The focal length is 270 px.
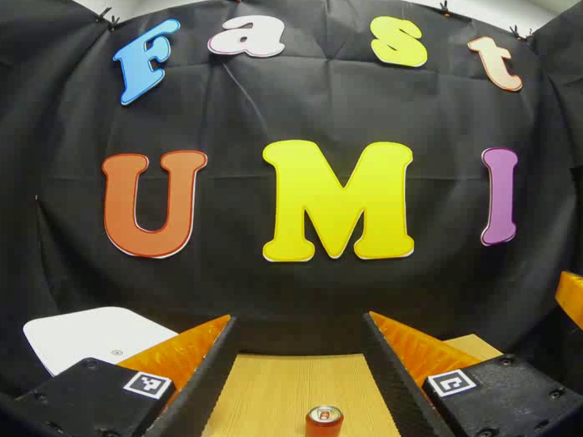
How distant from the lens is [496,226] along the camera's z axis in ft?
1.767

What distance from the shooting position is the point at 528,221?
0.537 meters

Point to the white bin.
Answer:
(94, 336)

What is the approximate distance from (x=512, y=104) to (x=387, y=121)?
0.433 metres

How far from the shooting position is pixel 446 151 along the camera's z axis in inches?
21.69

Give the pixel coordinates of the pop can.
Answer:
[324,424]

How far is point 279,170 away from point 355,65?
38.5cm

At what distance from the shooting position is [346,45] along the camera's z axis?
1.884 feet

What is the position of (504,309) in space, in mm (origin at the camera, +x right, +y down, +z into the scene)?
(634, 323, 569)

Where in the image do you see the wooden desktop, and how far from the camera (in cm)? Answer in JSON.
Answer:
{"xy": [266, 401], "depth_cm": 43.8}

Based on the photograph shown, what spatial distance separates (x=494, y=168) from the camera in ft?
1.738

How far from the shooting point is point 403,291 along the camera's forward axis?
0.565 metres

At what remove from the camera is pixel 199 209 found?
1.913 feet

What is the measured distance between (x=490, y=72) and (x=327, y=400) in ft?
3.495

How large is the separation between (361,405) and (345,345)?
0.670ft

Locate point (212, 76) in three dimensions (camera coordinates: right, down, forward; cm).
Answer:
(-21.5, -42.4, 59.0)

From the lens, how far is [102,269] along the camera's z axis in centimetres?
56.9
